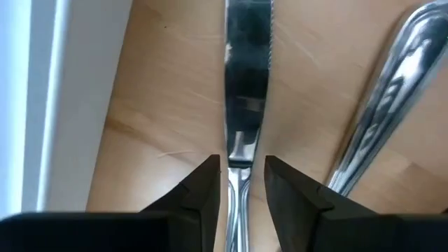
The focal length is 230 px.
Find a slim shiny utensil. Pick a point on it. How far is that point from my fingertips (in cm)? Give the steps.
Where the fingertips would meet: pixel (244, 164), depth ≈ 10.9 cm
Slim shiny utensil: pixel (413, 57), depth ≈ 8.8 cm
Ahead = object depth − fingertip depth = 8.8 − 10.9 = -2.1 cm
Right of the fingertips ≈ 6.4 cm
Down from the fingertips ≈ -4.5 cm
Straight-line distance = √(ahead² + right² + down²) = √((-2.1)² + 6.4² + (-4.5)²) = 8.1 cm
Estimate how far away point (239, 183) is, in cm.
11.7
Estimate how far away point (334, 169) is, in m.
0.113
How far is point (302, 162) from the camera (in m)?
0.114
